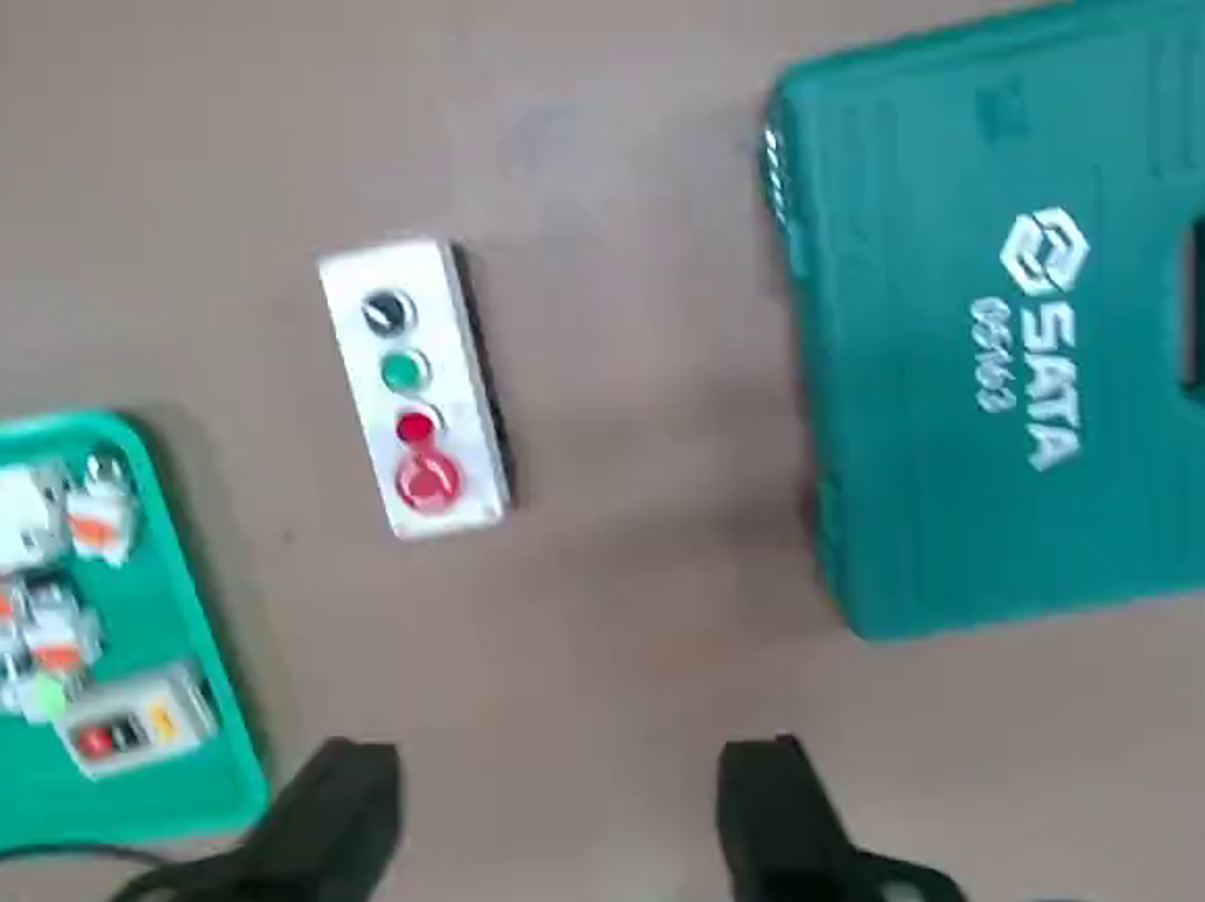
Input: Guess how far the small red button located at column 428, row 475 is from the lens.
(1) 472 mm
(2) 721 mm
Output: (1)
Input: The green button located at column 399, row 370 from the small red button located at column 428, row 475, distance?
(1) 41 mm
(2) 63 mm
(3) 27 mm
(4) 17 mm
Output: (2)
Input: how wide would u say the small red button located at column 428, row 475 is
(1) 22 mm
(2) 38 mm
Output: (2)
